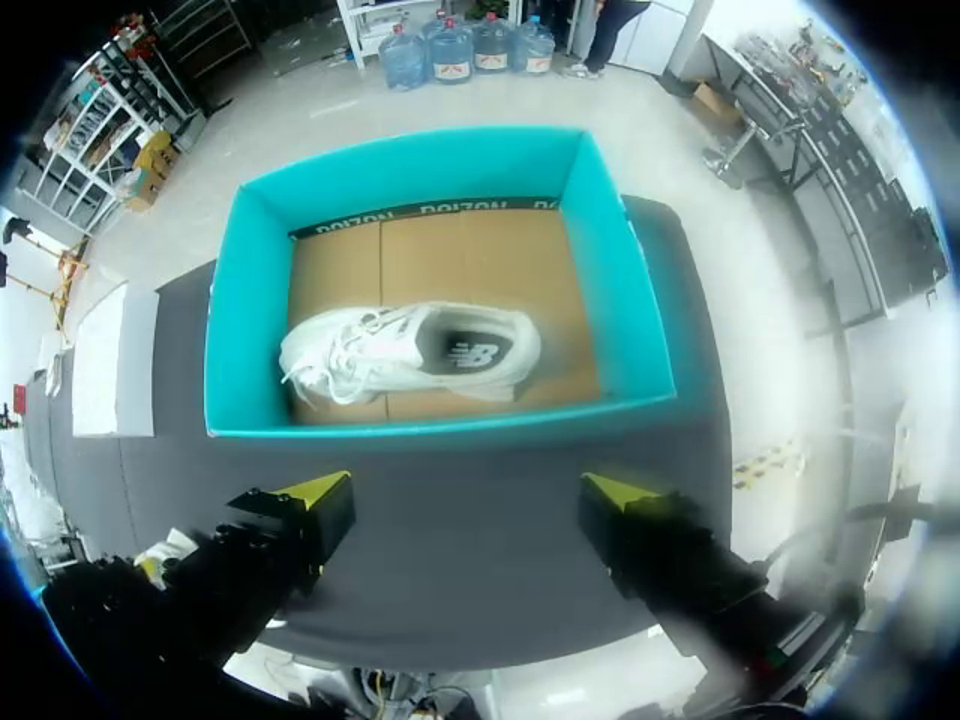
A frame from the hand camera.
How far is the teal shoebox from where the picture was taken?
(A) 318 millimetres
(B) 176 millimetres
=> A
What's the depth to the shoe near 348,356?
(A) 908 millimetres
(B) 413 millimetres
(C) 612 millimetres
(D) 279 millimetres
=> D
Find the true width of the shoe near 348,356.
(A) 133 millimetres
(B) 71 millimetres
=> B
